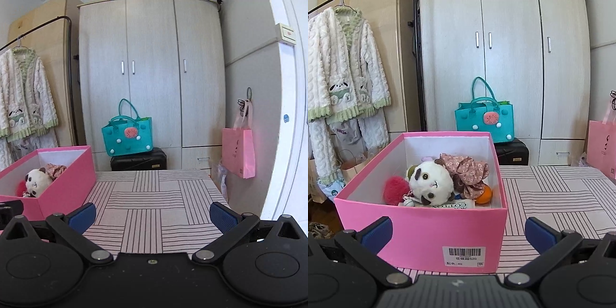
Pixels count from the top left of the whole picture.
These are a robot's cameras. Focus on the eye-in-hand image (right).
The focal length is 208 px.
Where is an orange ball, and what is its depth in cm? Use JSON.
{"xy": [484, 196], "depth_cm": 36.9}
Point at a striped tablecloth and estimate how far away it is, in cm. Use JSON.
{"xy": [566, 199], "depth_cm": 39.6}
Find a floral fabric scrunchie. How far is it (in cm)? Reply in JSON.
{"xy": [467, 172], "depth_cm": 35.8}
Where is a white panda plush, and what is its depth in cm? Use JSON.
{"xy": [431, 183], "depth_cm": 32.2}
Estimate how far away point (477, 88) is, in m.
1.12
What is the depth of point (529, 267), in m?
0.06
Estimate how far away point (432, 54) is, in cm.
104.4
